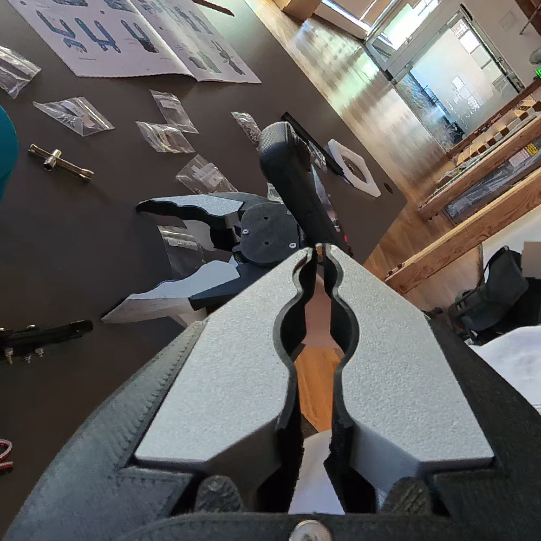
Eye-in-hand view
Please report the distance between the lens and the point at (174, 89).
Its depth is about 539 millimeters.
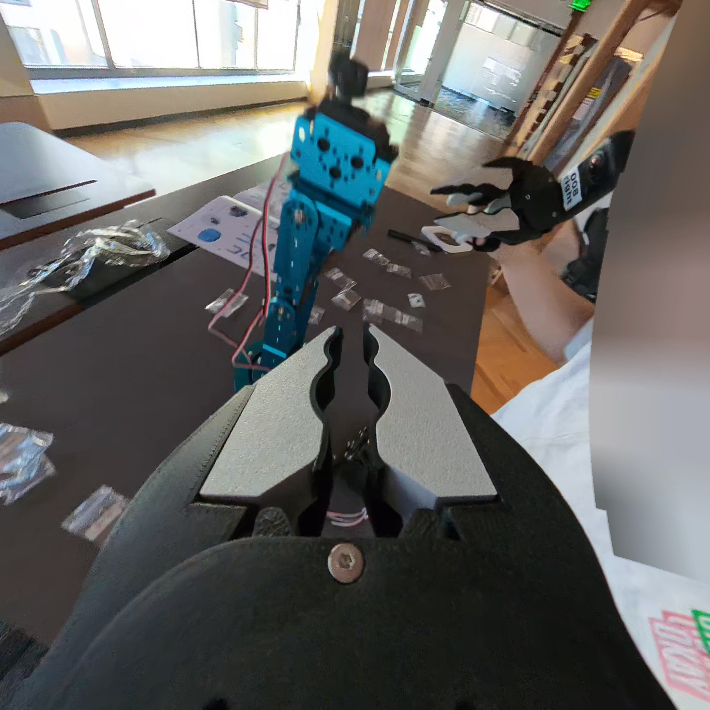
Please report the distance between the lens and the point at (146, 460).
Its depth is about 329 millimeters.
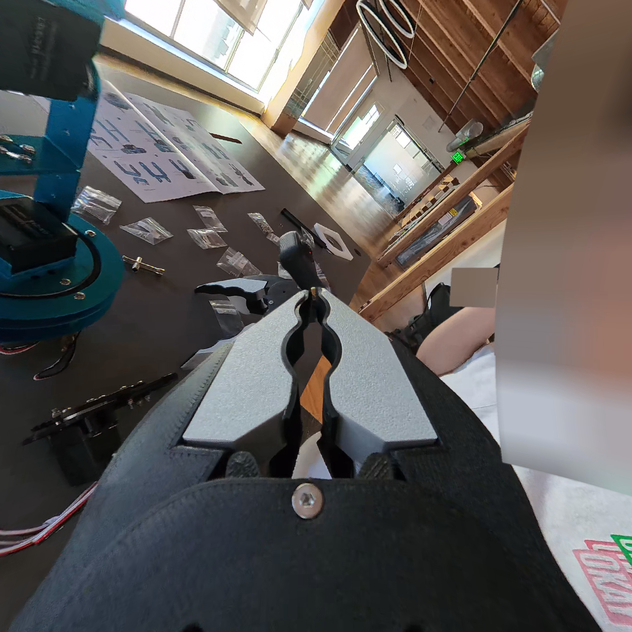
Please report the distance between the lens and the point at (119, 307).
Its depth is about 287 millimeters.
